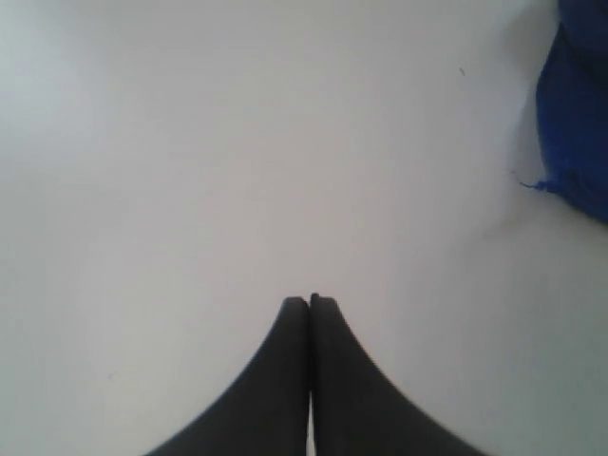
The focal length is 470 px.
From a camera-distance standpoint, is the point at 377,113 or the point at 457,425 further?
the point at 377,113

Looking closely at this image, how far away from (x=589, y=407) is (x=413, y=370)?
0.321 feet

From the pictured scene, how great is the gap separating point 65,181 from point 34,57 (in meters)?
0.090

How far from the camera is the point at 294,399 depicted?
7.3cm

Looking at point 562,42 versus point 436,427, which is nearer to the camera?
point 436,427

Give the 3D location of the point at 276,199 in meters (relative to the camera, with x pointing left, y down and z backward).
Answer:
(0.015, -0.005, -0.286)

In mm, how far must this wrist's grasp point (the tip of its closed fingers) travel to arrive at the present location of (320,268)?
155

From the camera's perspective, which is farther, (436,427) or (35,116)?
(35,116)

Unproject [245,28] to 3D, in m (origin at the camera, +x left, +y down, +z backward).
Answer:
(0.038, -0.121, -0.320)

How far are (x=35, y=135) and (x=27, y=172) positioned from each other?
24 mm

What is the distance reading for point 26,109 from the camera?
0.295 m

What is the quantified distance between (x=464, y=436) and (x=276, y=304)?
0.400 ft

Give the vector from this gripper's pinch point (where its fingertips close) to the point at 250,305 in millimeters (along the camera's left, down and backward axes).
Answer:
(31, 24, -147)

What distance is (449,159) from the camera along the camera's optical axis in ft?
0.980

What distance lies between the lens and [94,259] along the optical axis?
27.0 cm

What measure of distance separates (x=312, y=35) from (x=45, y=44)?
0.175 metres

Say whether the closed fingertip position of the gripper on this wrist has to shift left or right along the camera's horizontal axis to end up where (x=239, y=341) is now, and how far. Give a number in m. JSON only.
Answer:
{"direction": "left", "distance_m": 0.036}

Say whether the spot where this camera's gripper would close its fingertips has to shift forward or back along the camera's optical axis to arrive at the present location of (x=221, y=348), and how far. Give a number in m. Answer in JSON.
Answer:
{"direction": "forward", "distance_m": 0.140}

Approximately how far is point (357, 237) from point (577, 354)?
139 mm

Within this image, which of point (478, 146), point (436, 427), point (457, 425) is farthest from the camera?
point (478, 146)

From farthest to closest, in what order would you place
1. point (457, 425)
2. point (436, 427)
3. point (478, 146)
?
point (478, 146)
point (457, 425)
point (436, 427)

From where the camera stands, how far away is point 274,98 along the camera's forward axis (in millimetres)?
306

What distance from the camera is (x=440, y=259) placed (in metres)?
0.279

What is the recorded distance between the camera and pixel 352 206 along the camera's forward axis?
28.7 centimetres

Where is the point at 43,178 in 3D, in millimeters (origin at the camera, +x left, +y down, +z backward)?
(155, -17, -283)

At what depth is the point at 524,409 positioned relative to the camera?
257 mm

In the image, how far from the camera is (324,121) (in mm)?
303
